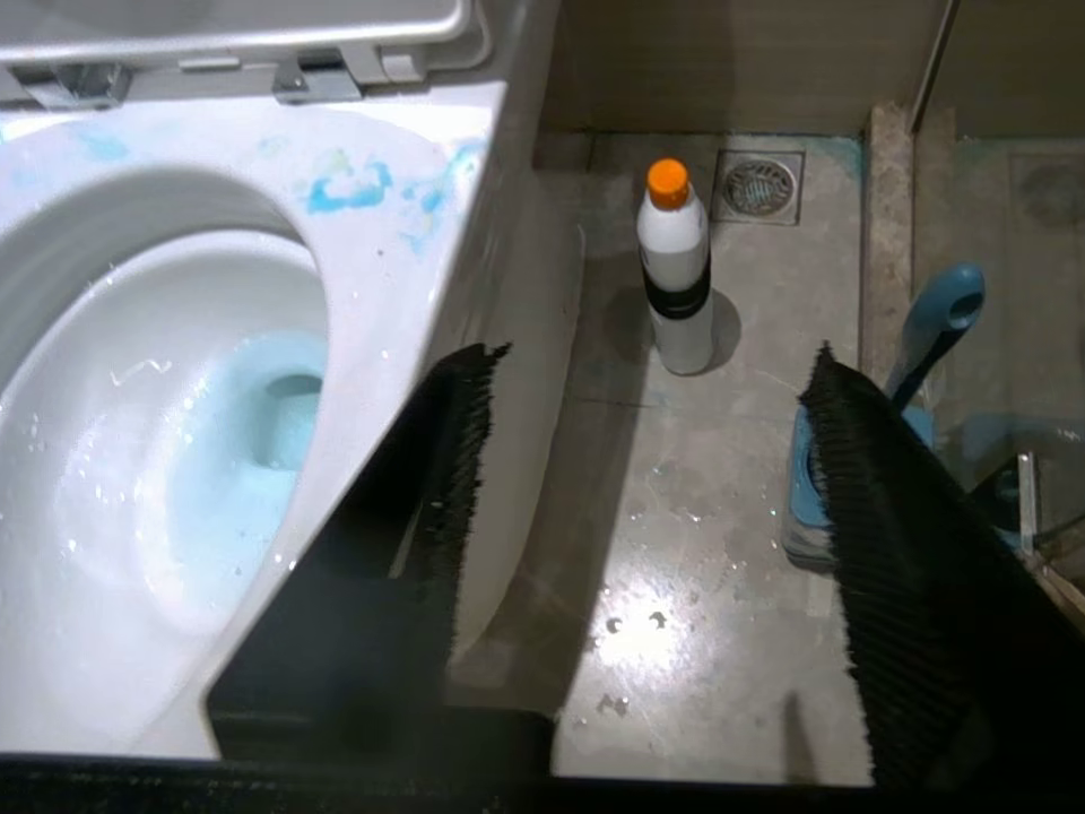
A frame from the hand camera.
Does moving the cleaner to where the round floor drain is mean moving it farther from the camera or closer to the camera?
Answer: Farther
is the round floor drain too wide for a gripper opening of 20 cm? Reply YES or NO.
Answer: NO
